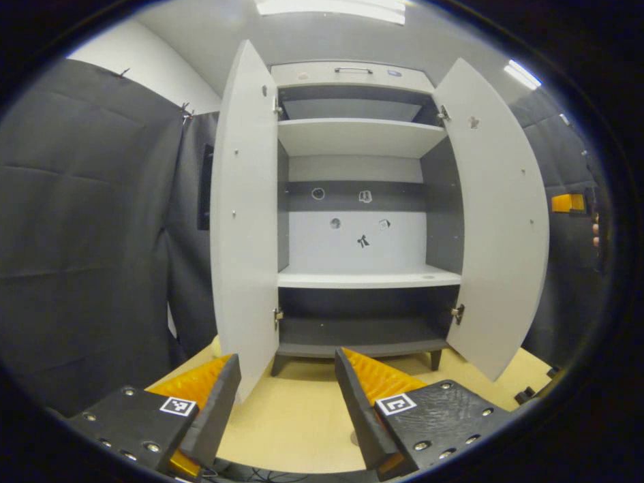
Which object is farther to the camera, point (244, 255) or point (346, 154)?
point (346, 154)

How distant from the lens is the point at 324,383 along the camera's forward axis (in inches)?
19.70

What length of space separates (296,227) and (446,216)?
512mm

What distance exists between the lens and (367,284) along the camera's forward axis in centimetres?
50.2

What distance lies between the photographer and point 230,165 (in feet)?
0.869

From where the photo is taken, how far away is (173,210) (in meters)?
0.898

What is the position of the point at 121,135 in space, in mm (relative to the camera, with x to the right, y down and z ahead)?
(-854, -563, 536)

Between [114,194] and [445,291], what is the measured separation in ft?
4.154

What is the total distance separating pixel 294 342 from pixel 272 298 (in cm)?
18.6

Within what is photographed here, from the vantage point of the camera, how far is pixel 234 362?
12.3 cm

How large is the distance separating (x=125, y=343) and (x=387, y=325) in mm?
1044

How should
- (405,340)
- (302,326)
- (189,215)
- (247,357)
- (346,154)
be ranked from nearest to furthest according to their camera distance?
(247,357), (405,340), (302,326), (346,154), (189,215)

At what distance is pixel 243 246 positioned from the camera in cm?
31.8

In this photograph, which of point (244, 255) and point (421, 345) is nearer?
point (244, 255)

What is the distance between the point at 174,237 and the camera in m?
0.892

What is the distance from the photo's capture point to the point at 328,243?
2.544 feet

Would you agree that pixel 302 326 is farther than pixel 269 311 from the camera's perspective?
Yes

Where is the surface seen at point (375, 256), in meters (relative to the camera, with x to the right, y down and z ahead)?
(0.196, 0.061, 0.779)

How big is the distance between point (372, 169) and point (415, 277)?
18.29 inches

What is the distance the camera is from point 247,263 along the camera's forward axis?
33.2 centimetres

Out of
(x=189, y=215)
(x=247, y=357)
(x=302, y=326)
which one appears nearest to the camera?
(x=247, y=357)

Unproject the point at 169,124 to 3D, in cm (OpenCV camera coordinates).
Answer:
(-83.7, -79.2, 85.0)

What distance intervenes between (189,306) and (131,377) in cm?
54.4
